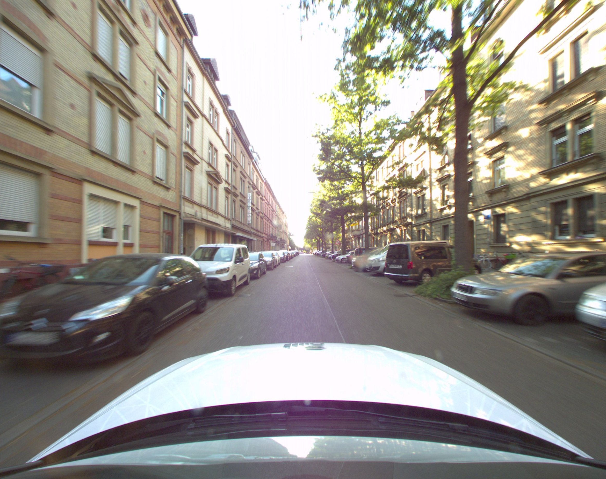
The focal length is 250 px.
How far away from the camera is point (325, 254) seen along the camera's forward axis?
55.0 meters

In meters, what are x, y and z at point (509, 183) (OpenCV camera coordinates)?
(12.10, -3.22, 14.99)

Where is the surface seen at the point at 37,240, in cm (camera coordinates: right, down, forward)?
(-766, 2, 717)

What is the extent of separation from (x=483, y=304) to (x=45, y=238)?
463 inches

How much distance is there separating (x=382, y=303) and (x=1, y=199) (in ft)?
35.1

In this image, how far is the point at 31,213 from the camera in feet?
24.0

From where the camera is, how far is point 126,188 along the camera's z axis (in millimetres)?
11042

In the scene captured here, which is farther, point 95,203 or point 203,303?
point 95,203

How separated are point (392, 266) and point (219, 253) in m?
7.86

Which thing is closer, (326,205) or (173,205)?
(173,205)

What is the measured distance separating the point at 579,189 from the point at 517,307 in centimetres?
1043

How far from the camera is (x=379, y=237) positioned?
4077 centimetres

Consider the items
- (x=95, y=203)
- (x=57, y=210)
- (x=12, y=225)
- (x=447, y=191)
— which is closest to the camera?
(x=12, y=225)

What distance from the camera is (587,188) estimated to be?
35.4 ft

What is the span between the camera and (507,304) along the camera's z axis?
510cm

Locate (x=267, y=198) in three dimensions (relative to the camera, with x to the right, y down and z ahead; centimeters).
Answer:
(-769, -871, 5432)

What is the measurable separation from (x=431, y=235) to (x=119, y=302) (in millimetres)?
25154

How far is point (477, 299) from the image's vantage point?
5.38m

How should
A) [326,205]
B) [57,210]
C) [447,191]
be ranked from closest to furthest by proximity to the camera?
[57,210] → [447,191] → [326,205]

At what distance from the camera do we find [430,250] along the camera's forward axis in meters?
11.1

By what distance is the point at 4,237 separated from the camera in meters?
6.37

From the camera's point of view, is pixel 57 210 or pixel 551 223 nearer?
pixel 57 210

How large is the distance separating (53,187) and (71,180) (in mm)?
674
